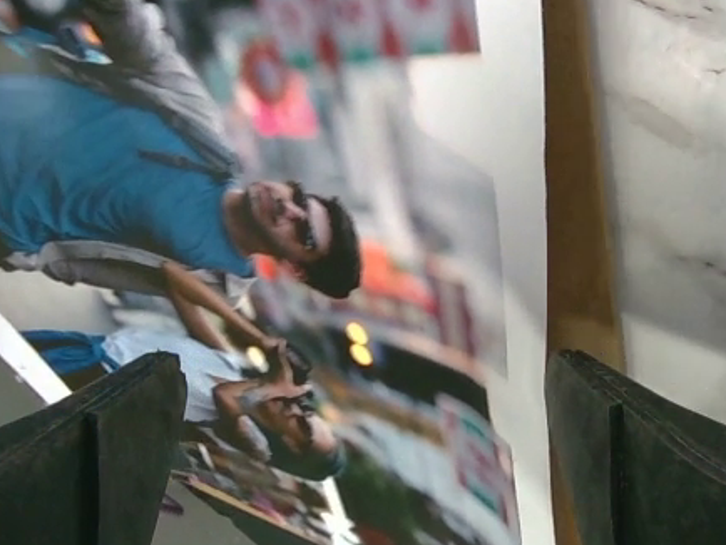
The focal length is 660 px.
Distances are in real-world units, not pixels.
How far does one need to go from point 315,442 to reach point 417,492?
0.167 ft

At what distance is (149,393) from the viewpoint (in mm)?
128

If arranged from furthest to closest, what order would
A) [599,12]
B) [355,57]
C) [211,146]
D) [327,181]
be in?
[211,146] > [327,181] > [355,57] > [599,12]

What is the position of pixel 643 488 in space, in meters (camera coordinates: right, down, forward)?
(0.041, 0.032, 0.094)

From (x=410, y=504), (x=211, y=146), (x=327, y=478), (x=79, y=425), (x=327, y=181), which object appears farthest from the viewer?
(x=327, y=478)

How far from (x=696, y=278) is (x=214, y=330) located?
192 millimetres

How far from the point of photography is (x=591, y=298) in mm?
158

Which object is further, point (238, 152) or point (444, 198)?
point (238, 152)

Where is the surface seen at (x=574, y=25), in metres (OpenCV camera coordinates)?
(0.042, -0.049, 0.130)

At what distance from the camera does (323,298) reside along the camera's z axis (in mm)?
221

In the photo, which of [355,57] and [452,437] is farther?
[452,437]

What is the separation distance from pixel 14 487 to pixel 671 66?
0.130 metres

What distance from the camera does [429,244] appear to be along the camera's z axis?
0.181m

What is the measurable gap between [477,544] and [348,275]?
0.116 metres

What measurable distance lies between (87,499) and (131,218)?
17.6 centimetres

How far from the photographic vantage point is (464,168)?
6.36 inches

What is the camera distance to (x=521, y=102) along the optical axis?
14.4 cm

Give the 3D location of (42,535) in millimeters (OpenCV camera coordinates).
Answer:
(-44, 36, 90)

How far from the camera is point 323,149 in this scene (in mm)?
187

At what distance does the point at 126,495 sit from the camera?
0.384 ft

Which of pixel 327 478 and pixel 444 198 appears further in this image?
pixel 327 478

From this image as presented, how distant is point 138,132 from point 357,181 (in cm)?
9.3

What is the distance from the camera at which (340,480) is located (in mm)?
282
